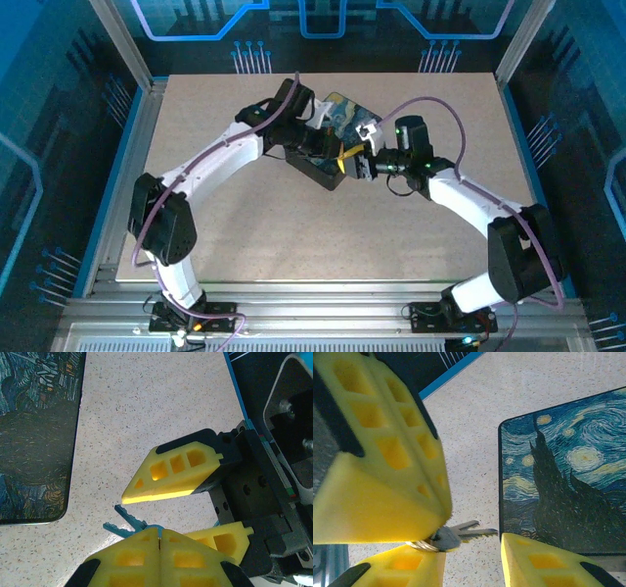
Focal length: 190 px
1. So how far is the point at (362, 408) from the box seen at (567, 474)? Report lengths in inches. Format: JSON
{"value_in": 7.2}
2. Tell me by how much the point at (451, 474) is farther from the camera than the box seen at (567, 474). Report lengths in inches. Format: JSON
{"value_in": 7.4}
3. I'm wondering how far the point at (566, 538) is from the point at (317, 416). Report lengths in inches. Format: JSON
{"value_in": 6.7}
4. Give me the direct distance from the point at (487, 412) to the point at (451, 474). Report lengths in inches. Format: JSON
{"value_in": 6.7}
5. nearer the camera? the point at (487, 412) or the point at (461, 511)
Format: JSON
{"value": "point at (461, 511)"}
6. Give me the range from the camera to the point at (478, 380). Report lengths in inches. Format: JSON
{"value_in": 21.2}
